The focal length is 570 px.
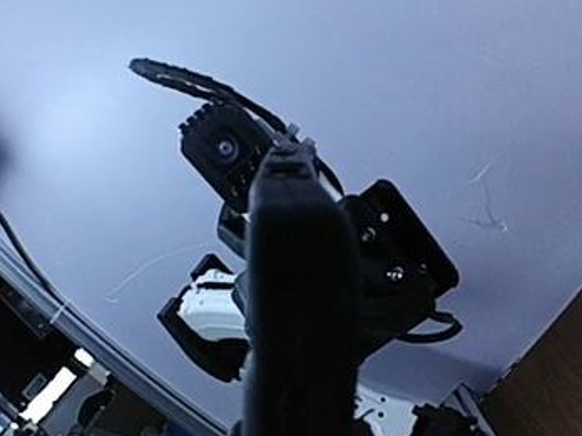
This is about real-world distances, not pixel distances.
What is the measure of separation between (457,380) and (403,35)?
50.6cm

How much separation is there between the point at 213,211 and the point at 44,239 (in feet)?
0.822

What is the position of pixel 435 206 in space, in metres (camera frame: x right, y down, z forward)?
(0.197, -0.014, 0.761)

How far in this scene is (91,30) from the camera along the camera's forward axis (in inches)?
27.86

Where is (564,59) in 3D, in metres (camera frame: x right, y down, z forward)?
(0.395, -0.220, 0.729)

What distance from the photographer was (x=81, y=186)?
746 mm

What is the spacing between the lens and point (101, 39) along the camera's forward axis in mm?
710

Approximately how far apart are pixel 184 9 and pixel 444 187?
425mm

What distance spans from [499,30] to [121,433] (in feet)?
3.937

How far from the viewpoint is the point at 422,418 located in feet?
1.889

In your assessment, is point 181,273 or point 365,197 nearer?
point 365,197

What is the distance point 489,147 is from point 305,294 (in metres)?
0.750

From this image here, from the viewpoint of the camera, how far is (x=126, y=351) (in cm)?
78.9

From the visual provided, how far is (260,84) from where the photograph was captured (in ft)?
2.383

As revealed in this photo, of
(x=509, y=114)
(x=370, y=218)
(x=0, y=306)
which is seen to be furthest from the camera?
(x=0, y=306)

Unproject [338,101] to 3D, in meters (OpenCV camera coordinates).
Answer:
(0.063, -0.153, 0.733)

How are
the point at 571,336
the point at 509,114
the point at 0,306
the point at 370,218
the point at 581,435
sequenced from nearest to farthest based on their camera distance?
the point at 370,218 < the point at 581,435 < the point at 571,336 < the point at 509,114 < the point at 0,306

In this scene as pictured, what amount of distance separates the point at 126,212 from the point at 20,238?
16.9 centimetres

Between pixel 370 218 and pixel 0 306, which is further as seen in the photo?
pixel 0 306

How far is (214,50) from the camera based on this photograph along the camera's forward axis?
0.718 meters

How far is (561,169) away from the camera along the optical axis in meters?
0.756

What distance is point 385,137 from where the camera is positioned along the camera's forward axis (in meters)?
0.744

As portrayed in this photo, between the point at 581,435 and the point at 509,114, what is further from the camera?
the point at 509,114
